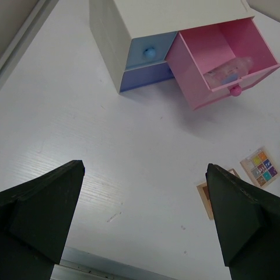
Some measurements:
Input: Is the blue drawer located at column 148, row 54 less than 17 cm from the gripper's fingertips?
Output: No.
